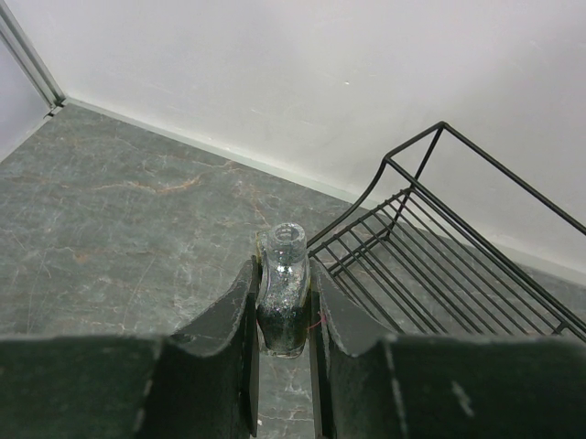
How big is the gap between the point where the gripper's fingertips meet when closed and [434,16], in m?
0.35

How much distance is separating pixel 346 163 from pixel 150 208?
0.33m

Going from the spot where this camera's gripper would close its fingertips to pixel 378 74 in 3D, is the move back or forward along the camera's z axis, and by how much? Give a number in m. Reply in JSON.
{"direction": "forward", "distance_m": 0.290}

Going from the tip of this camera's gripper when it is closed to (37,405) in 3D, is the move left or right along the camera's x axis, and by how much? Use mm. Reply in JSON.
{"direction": "left", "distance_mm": 20}

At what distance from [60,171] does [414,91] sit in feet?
1.95

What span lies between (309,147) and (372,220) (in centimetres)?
15.7

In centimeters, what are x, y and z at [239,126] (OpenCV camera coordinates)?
(-8.9, -16.0, 61.0)

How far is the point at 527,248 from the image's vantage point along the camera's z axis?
0.56 m

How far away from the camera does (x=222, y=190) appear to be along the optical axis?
0.61 metres

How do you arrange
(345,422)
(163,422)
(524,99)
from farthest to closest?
(524,99) > (345,422) > (163,422)

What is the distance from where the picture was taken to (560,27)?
0.33 m

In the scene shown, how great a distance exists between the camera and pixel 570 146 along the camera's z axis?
0.41 meters

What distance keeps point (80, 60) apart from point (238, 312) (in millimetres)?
731

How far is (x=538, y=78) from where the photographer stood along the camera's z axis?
372 mm

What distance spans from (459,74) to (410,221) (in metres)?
0.24

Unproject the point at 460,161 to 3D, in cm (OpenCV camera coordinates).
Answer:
(23.3, -8.1, 49.1)

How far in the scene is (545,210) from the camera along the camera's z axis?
0.50 metres

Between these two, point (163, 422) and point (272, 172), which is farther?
point (272, 172)

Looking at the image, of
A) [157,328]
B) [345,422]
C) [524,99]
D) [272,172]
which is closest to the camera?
[345,422]

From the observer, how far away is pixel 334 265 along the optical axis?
50.8cm

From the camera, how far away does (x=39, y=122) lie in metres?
0.71

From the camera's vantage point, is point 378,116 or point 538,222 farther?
point 538,222

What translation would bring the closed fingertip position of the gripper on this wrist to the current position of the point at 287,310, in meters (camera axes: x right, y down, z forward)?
(0.001, 0.008, -0.034)

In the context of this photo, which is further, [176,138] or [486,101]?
[176,138]

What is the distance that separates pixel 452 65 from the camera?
39.6 cm

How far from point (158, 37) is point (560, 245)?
26.77 inches

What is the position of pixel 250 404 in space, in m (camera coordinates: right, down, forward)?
(-0.012, 0.054, 0.104)
